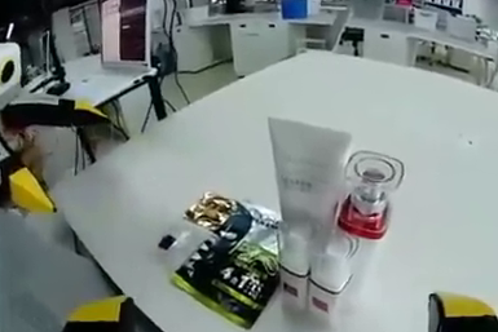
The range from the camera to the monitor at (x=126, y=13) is 53.7 centimeters.
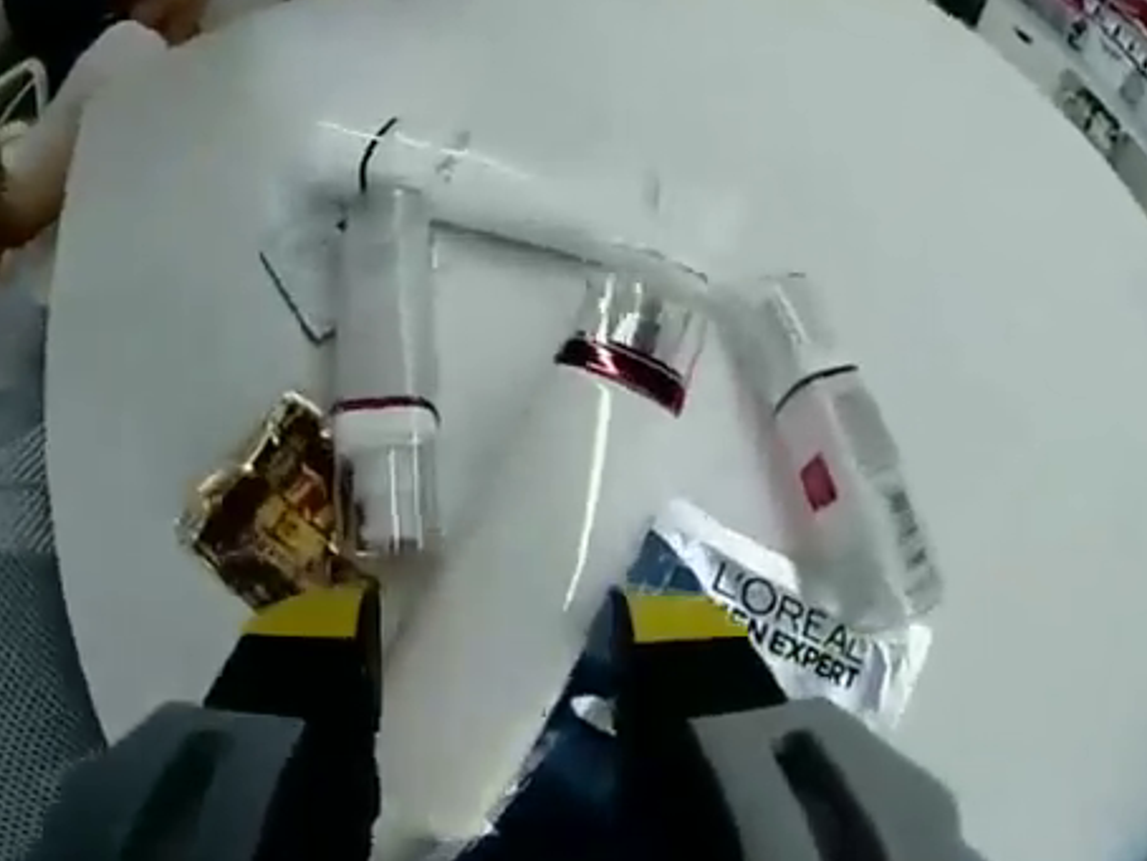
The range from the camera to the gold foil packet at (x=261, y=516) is 14.5 centimeters.
